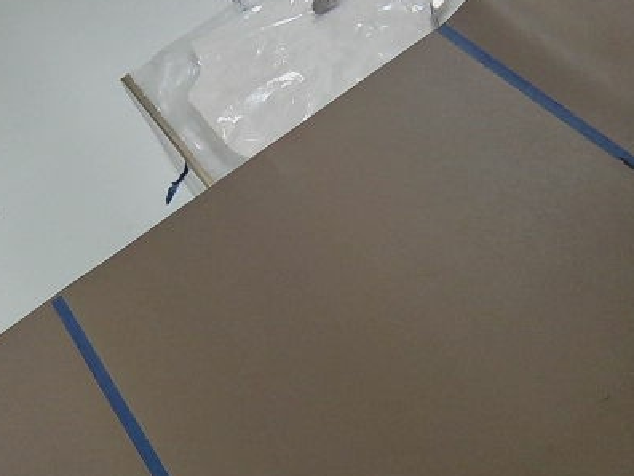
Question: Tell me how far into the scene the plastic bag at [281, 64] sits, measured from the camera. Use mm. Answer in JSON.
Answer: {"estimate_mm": 817}

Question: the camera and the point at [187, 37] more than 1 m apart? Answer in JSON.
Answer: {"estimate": false}

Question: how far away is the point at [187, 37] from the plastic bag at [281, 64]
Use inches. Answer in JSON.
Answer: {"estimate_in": 5.1}

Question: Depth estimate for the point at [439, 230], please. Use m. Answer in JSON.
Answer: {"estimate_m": 0.561}

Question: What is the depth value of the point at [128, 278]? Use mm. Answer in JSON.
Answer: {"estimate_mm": 585}

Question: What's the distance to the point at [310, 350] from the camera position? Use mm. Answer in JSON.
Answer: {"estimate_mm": 527}

